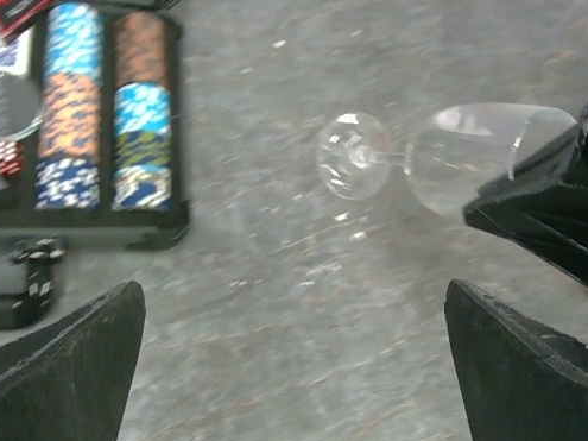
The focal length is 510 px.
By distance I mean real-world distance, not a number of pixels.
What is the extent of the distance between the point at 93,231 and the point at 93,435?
28.1 cm

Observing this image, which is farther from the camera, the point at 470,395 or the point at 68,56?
the point at 68,56

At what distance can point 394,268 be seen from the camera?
1.602 ft

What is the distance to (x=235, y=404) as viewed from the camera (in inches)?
15.83

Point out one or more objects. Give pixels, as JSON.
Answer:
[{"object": "wine glass", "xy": [476, 152]}]

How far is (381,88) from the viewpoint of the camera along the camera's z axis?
1.865ft

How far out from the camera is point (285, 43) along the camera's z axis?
0.554m

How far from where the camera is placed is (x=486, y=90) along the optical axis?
0.615 meters

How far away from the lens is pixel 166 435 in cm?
38.0

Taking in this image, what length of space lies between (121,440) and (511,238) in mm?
302

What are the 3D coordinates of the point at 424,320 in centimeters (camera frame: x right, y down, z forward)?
(12.2, 9.3, 47.6)

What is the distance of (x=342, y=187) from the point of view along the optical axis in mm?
507

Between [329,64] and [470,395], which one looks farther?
[329,64]

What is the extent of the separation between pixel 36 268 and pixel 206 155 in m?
0.179

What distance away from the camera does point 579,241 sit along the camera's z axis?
0.715 ft

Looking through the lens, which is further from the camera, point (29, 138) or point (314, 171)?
point (314, 171)

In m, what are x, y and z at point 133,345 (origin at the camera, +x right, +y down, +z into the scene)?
(-0.043, 0.033, 0.137)

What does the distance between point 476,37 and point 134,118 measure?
1.507 feet
